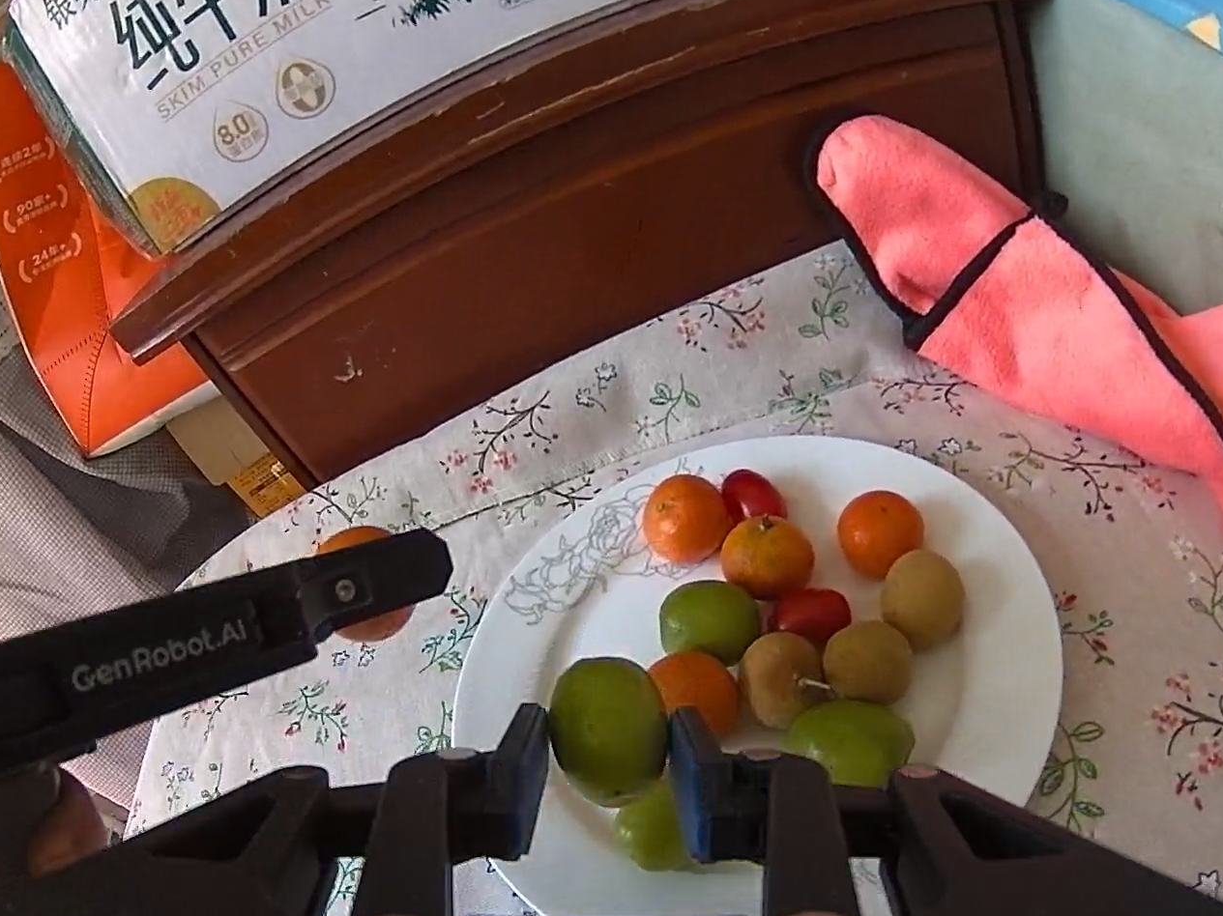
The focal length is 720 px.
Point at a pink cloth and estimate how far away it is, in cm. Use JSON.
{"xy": [1049, 291], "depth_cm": 24.6}
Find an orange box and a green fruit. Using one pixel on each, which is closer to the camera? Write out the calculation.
Orange box: at (52, 243), depth ≈ 37.2 cm
Green fruit: at (603, 726), depth ≈ 13.5 cm
Compare the depths: 13.5 < 37.2
Closer: green fruit
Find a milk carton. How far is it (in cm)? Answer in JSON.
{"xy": [323, 49], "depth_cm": 26.1}
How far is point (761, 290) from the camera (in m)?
0.312
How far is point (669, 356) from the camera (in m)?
0.317
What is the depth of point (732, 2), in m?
0.221
